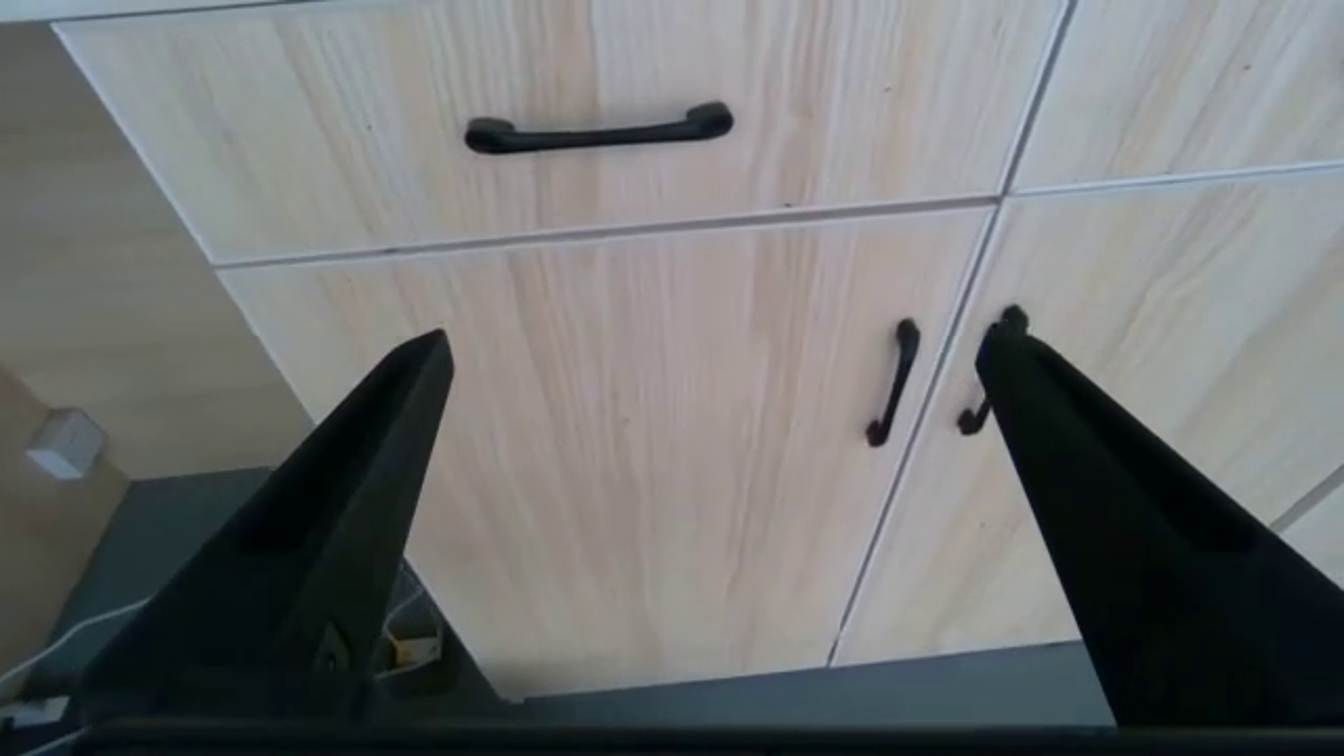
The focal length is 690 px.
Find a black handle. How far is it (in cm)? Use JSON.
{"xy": [599, 133], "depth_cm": 35.4}
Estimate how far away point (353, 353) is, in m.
0.473
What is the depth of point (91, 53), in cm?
29.9
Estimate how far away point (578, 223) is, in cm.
41.1
